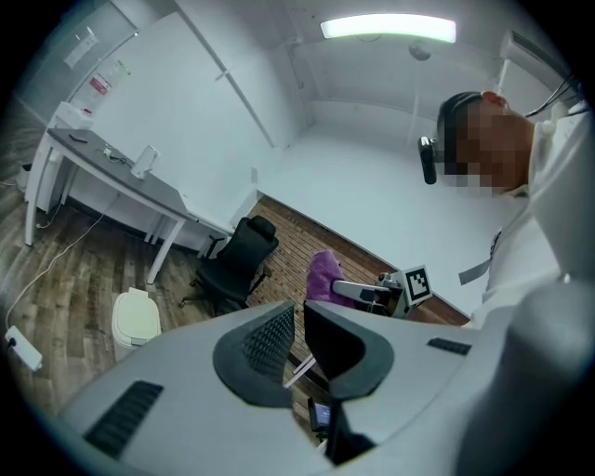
How far into the scene is the black office chair at <236, 260>, counting from the camera? I need it in m. Roughly is fine.
=> Measured from the camera, the black office chair at <236, 260> is 1.4 m away.
Estimate the distance from the camera to point <353, 297>. I need it in m. Roughly is fine.
=> The camera depth at point <353, 297> is 0.2 m.
How far from the camera would you say point <373, 244> is? I need it in m. Roughly is fine.
=> Along the camera's viewing axis, point <373, 244> is 1.3 m out.
Of point <270, 185> and point <323, 228>, which one is farther from the camera?
=> As for point <323, 228> and point <270, 185>, the farther away is point <270, 185>.
Find the distance between the black office chair at <236, 260> and point <323, 228>. I need it in m. Roughly is fine.
=> Point <323, 228> lies at a distance from the black office chair at <236, 260> of about 1.0 m.
i need the depth for point <306, 272>
I need it in m. Roughly is fine.
=> Point <306, 272> appears at a camera distance of 1.5 m.
What's the distance from my viewpoint to point <367, 208>? I need it in m. Roughly is fine.
=> Seen from the camera, point <367, 208> lies at a depth of 1.4 m.
